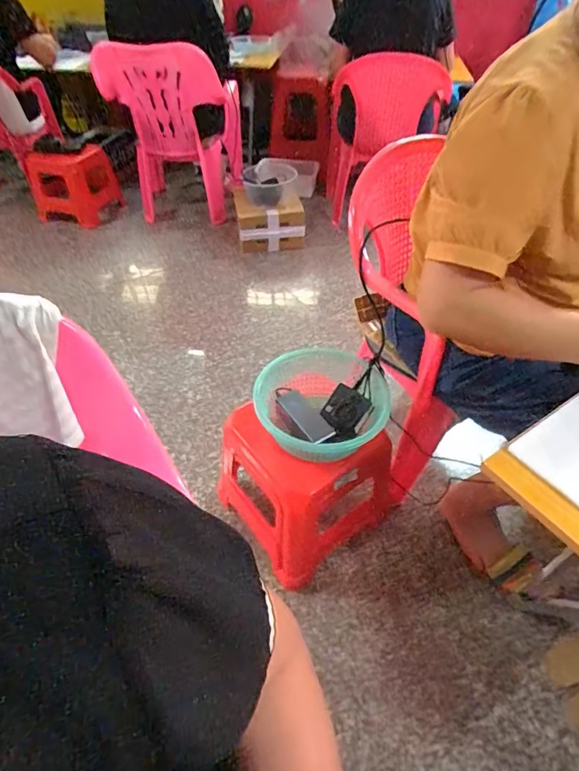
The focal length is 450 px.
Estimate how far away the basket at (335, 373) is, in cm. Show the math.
Edge pixels: (253, 404), (391, 404)
Physical span ≈ 25.6 cm
Span in the image = 391 − 253 = 138 px
Distance from the camera = focal length × physical span ÷ span in the image = 450 × 25.6 ÷ 138 = 83.5 cm
